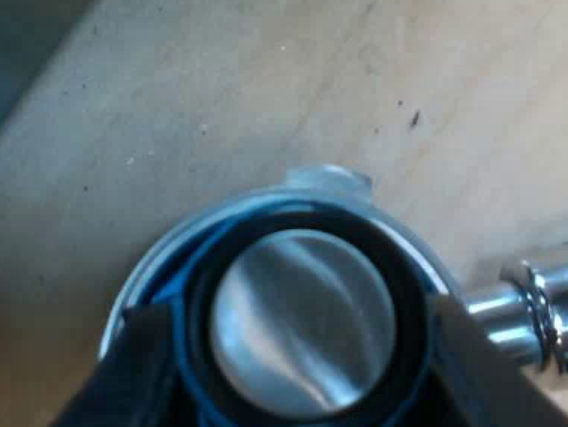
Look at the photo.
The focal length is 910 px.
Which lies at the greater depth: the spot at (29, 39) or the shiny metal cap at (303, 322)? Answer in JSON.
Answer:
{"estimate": "spot at (29, 39)"}
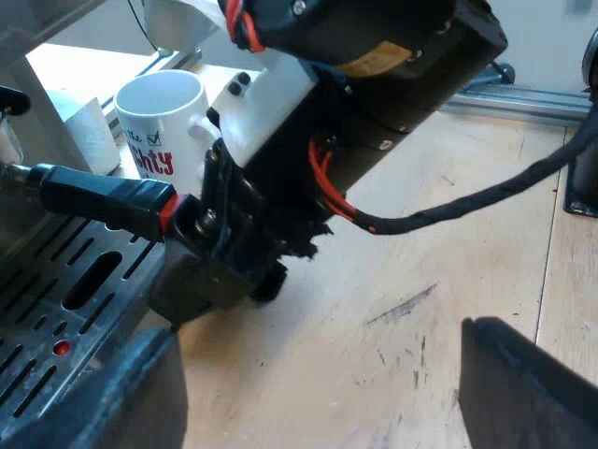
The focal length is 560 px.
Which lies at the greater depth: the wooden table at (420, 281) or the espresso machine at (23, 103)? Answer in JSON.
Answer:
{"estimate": "wooden table"}
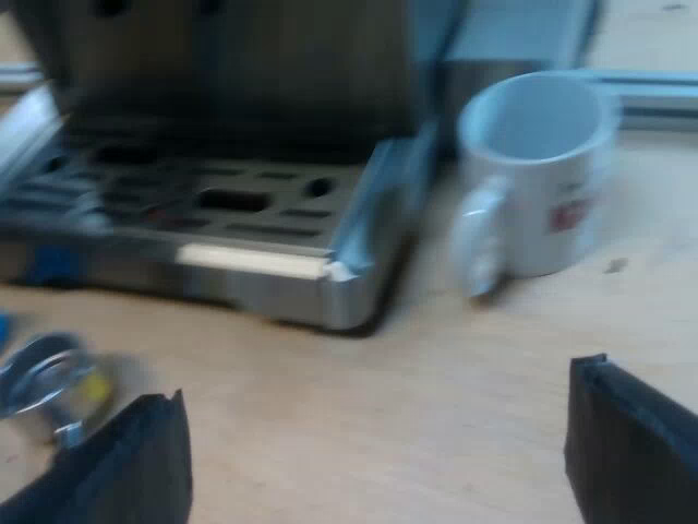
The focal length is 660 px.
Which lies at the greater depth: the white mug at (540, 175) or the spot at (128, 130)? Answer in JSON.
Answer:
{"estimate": "spot at (128, 130)"}
